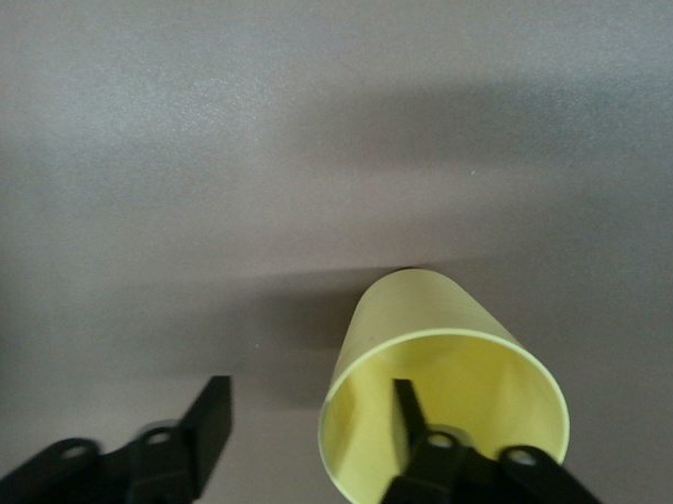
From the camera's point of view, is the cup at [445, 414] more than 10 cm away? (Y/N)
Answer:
Y
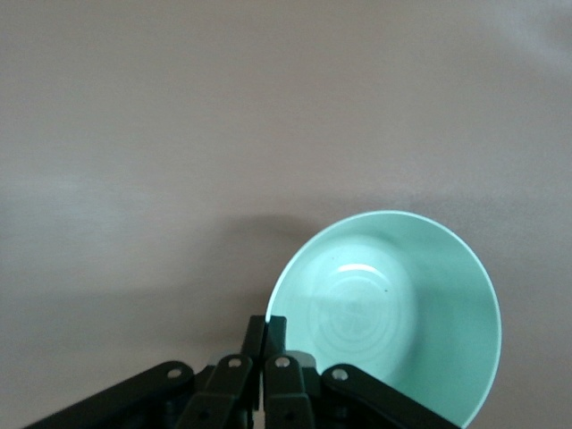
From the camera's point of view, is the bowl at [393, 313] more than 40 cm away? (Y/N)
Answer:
N
